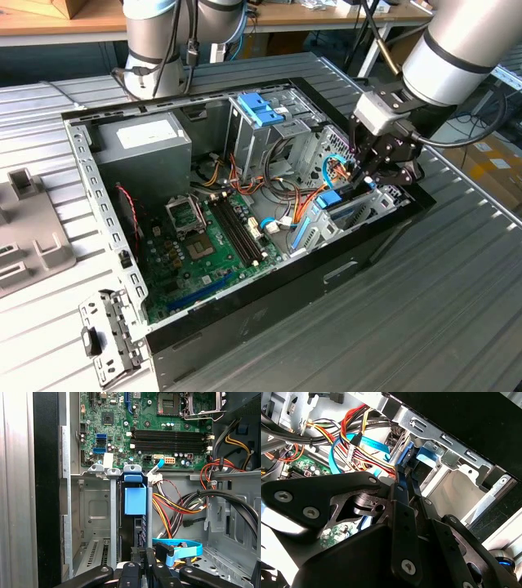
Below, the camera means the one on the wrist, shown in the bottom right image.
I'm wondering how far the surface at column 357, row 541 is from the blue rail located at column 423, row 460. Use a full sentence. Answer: The 3D distance between the blue rail located at column 423, row 460 and the surface at column 357, row 541 comes to 9.3 cm.
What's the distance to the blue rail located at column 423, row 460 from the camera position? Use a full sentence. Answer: The blue rail located at column 423, row 460 has a depth from the camera of 14.6 cm.
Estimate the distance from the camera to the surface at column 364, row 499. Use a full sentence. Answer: The surface at column 364, row 499 appears at a camera distance of 11.0 cm.
